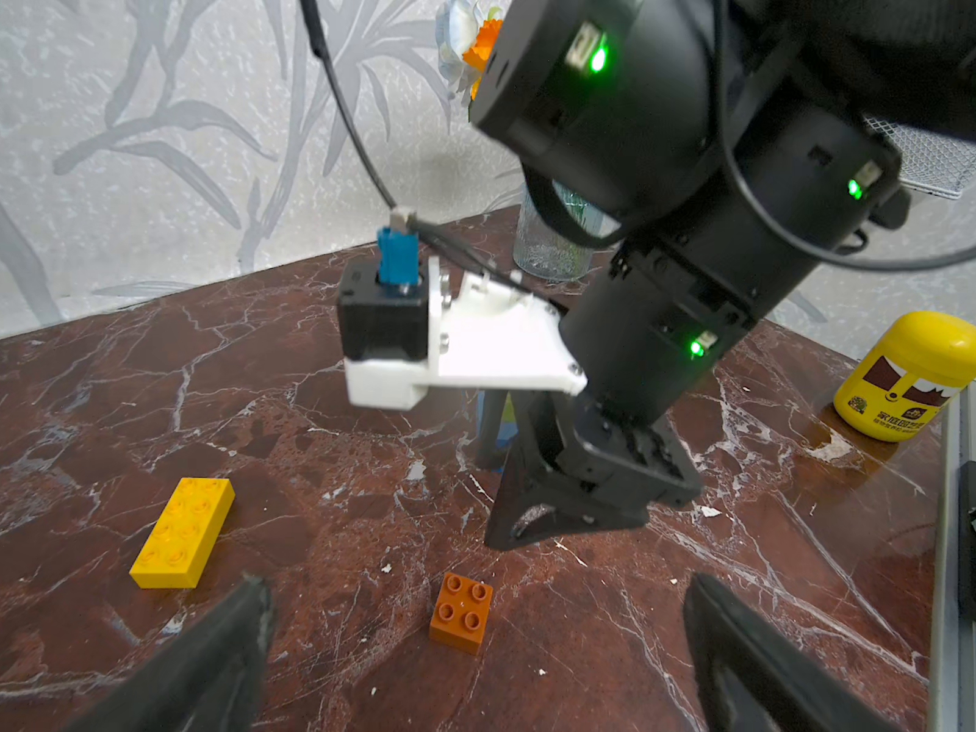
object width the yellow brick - 0.038 m
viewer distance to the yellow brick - 0.254 m
